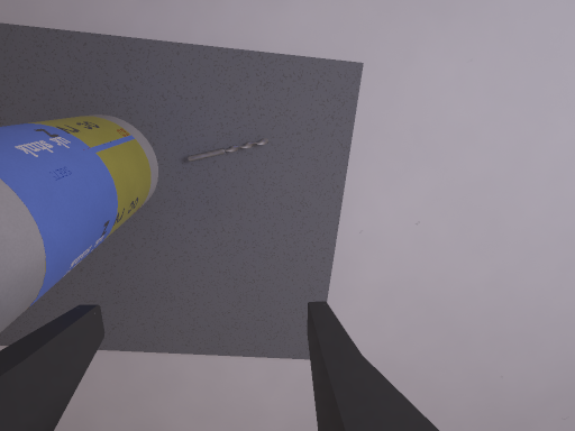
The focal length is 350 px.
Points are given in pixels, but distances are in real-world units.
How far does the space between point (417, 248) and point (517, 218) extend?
73 mm

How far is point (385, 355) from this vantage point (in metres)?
0.288

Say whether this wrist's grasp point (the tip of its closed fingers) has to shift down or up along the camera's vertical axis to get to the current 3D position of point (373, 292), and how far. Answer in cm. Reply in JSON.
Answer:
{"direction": "down", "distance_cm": 2.2}

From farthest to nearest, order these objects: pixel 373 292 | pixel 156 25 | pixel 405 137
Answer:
pixel 373 292 → pixel 405 137 → pixel 156 25

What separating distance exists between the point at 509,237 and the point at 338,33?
187 millimetres

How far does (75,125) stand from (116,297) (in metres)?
0.137

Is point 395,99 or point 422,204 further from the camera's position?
point 422,204

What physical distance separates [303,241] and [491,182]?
0.135m

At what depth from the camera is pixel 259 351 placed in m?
0.278

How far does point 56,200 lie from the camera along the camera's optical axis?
0.400 feet

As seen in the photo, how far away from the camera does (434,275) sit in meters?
0.265

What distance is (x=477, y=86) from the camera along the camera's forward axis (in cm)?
22.2

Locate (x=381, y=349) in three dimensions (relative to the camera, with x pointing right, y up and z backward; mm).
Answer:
(76, -108, -286)

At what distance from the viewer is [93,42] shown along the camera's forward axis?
202 millimetres

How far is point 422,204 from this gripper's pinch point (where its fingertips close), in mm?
178

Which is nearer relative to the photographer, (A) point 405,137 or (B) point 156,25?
(B) point 156,25

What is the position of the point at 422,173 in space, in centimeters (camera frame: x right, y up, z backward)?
(9.1, 2.8, -23.9)

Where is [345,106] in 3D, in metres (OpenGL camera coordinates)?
(0.036, 0.068, -0.220)

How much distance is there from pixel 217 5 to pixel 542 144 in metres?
0.224

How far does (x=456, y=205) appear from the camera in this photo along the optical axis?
9.75 inches

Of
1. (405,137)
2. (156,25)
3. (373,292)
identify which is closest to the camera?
(156,25)

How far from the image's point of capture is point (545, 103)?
0.227 metres

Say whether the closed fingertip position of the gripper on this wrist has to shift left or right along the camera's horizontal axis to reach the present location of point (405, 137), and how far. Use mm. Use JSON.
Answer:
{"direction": "right", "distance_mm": 105}

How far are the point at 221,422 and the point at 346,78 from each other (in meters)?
0.291

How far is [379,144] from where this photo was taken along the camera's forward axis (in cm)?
23.1

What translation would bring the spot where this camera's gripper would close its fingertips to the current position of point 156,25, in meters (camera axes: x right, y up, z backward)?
(-0.046, 0.145, -0.079)
